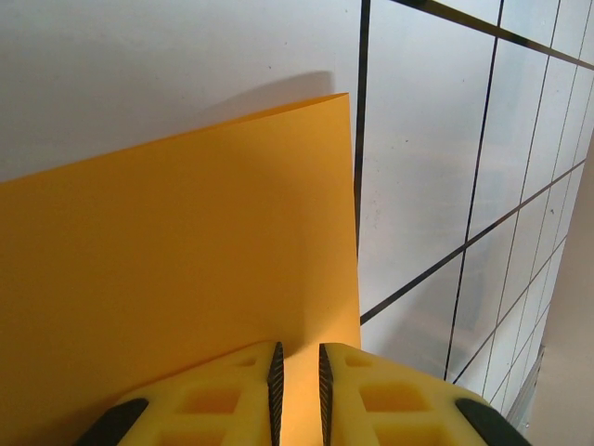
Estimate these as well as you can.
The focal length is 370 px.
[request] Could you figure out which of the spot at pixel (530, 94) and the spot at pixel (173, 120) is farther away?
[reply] the spot at pixel (530, 94)
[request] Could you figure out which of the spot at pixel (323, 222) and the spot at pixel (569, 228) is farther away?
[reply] the spot at pixel (569, 228)
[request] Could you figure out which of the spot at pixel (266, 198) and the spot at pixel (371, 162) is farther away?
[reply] the spot at pixel (371, 162)
